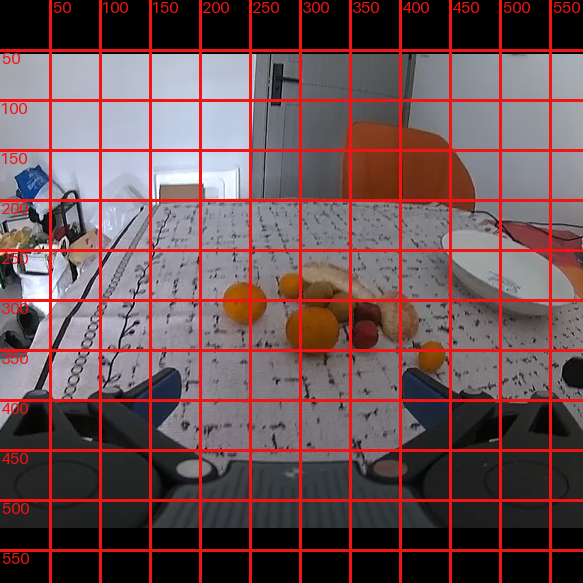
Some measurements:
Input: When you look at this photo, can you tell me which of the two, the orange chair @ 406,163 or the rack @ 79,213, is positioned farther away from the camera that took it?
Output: I'd go with the rack.
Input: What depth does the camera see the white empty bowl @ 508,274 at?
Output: It's about 16.4 inches away.
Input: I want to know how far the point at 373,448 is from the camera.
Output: Close to 7.8 inches.
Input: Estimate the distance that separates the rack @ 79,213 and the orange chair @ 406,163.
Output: Approximately 67.0 inches.
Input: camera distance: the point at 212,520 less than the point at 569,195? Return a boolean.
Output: true
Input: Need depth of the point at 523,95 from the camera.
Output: Looks like 33.6 inches.
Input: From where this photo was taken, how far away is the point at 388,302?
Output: Maybe 12.7 inches.
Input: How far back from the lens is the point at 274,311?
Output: Roughly 12.7 inches.
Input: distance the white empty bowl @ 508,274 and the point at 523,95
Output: ~38.6 inches
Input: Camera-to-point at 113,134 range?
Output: Roughly 57.5 inches.
